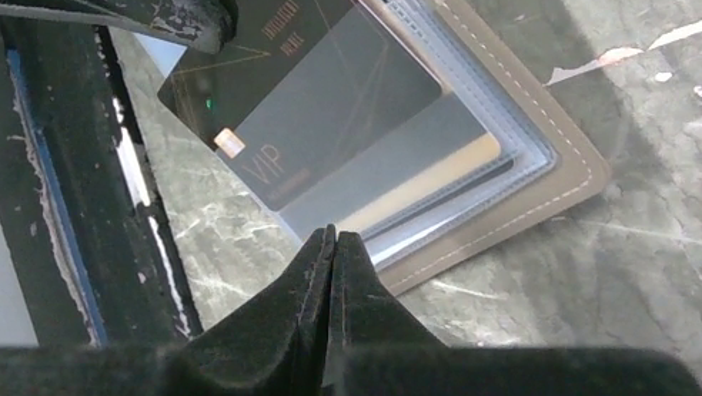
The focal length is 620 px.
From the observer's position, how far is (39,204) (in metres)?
0.302

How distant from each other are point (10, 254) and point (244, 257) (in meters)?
0.162

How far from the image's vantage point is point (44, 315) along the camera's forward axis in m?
0.320

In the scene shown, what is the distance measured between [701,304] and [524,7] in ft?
0.292

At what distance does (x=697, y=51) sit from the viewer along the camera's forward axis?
14.4 cm

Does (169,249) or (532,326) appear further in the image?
(169,249)

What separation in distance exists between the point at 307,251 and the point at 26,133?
0.228 metres

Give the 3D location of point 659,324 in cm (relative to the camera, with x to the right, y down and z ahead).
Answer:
(8.1, 3.3, 16.2)

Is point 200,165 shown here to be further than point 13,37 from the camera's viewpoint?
No

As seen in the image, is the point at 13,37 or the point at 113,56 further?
the point at 13,37

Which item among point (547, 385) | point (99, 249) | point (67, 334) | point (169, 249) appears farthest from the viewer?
point (67, 334)

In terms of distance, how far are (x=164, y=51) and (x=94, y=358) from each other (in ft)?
0.547

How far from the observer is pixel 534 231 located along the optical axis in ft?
0.574

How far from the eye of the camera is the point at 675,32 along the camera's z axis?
0.478ft

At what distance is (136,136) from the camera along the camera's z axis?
0.264 meters

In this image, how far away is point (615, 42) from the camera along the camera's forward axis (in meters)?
0.154

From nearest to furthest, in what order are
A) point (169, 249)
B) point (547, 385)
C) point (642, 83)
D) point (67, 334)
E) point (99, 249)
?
1. point (547, 385)
2. point (642, 83)
3. point (169, 249)
4. point (99, 249)
5. point (67, 334)

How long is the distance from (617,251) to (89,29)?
22.6 cm

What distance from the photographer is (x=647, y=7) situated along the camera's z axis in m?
0.148

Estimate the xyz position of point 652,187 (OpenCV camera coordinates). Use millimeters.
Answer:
(77, -3, 156)

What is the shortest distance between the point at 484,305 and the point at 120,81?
0.178 m

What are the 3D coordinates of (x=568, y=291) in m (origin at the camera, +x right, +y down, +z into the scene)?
(0.061, 0.026, 0.174)

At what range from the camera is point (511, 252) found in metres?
0.181
